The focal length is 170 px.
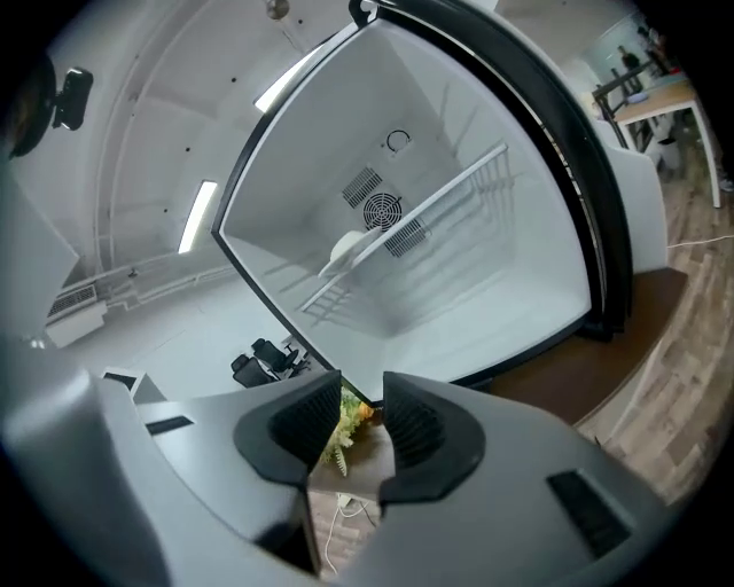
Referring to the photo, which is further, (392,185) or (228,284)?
(228,284)

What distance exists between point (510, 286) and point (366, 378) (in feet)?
1.072

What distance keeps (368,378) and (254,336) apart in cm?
405.5

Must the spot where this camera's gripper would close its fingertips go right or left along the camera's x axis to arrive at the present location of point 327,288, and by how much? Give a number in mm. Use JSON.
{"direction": "left", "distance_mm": 49}

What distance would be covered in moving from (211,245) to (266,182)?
4525 millimetres

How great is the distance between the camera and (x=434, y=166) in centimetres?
28.9

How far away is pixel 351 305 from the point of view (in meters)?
0.409

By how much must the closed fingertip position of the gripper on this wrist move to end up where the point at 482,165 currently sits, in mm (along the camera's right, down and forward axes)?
(128, -181, 29)

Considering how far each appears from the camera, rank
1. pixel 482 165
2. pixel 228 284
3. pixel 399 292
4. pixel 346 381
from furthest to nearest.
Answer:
pixel 228 284, pixel 399 292, pixel 346 381, pixel 482 165

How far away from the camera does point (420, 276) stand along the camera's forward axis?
0.397m

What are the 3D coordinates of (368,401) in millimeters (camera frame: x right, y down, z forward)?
(8, 221, 311)

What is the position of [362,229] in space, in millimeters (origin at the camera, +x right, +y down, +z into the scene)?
(-4, -141, 391)

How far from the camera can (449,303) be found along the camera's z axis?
0.382 meters

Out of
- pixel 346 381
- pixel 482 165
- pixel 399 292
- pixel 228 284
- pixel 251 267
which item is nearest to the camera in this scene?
pixel 482 165

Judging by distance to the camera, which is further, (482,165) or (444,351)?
(444,351)

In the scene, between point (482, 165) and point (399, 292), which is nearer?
point (482, 165)

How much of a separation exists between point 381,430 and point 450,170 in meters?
0.525

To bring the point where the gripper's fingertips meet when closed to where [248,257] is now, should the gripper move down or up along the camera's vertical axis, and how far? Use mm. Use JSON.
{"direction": "up", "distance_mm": 110}

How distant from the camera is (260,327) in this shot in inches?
143.85

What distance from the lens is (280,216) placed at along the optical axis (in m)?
0.332

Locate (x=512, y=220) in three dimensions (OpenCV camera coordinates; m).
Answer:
(0.239, -0.113, 0.220)

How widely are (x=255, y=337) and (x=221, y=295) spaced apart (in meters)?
1.290

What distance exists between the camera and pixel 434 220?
33.6 cm

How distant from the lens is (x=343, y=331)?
0.344 m

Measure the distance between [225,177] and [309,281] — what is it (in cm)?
319.3

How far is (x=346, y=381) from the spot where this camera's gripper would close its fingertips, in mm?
224

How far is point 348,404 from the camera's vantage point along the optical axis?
1.134 feet
